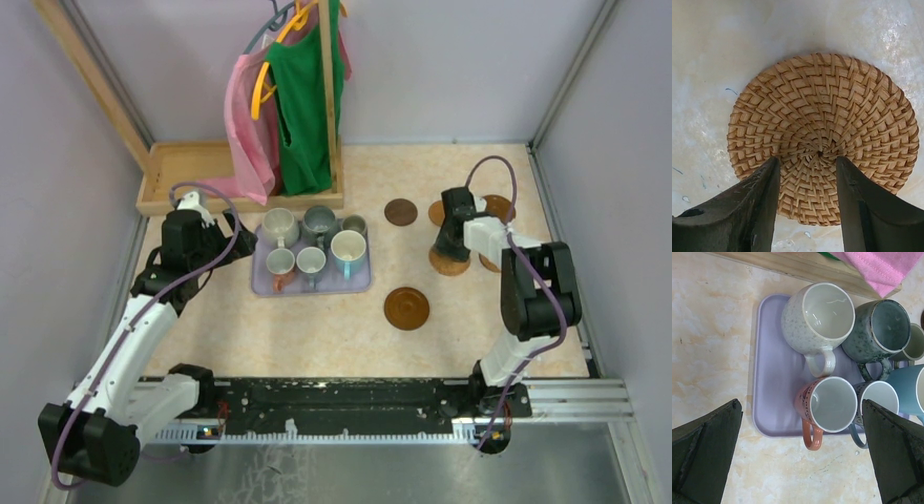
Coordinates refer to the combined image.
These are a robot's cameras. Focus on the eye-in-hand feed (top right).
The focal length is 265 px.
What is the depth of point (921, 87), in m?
0.14
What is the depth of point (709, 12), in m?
0.13
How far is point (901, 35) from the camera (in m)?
0.13
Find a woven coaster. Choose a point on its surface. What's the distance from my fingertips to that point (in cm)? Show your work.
Where the fingertips would meet: pixel (808, 162), depth ≈ 14.9 cm
Woven coaster: pixel (822, 103), depth ≈ 13.9 cm
Forward = object depth - fingertip depth = 13.9 - 14.9 = -1.0 cm
Right of the fingertips ≈ 0.7 cm
Down from the fingertips ≈ -3.2 cm
Distance = sqrt(forward^2 + right^2 + down^2) = sqrt((-1.0)^2 + 0.7^2 + (-3.2)^2) = 3.4 cm
